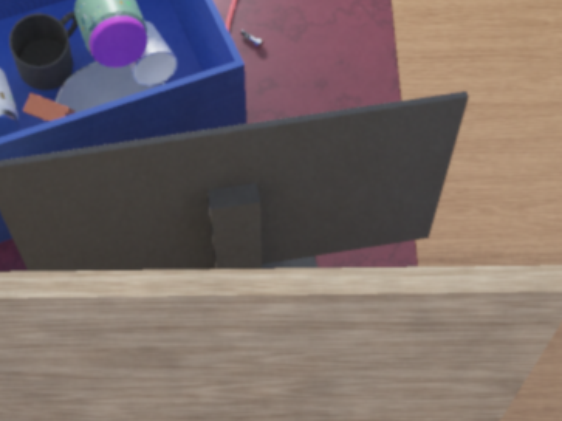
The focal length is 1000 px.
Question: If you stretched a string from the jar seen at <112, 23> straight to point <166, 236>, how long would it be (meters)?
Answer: ~0.34 metres

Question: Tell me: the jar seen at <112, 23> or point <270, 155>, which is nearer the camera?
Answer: Point <270, 155>

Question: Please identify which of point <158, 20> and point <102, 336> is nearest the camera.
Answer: Point <102, 336>

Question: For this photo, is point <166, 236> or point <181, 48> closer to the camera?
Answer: Point <166, 236>

